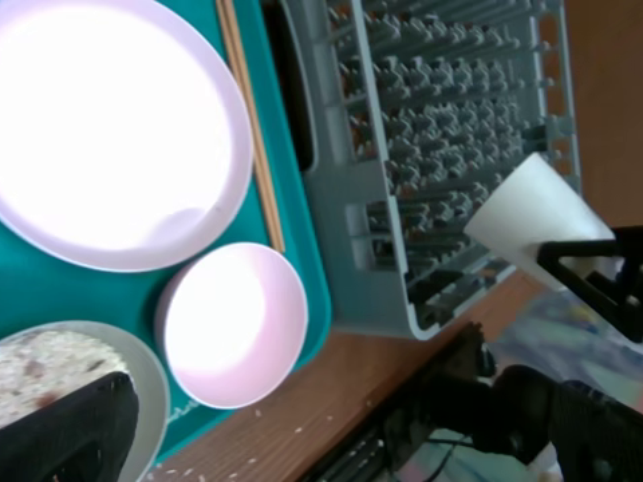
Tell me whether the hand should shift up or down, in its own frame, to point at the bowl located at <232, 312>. Down
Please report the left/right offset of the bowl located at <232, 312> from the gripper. 91 millimeters to the left
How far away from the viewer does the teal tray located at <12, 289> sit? 253 millimeters
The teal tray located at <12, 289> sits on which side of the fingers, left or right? Left
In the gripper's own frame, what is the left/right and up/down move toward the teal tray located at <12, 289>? 195 millimeters to the left, then 64 millimeters down
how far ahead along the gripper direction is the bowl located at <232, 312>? 221 millimeters
